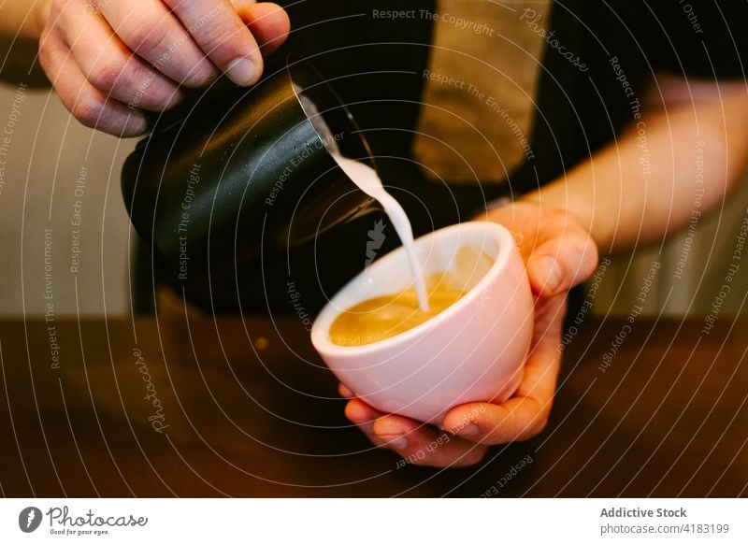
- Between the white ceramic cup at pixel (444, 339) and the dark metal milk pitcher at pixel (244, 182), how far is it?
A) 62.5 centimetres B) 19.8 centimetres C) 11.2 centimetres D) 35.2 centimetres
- C
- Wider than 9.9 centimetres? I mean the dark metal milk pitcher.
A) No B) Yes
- A
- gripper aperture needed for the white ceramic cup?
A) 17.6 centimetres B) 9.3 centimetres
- B
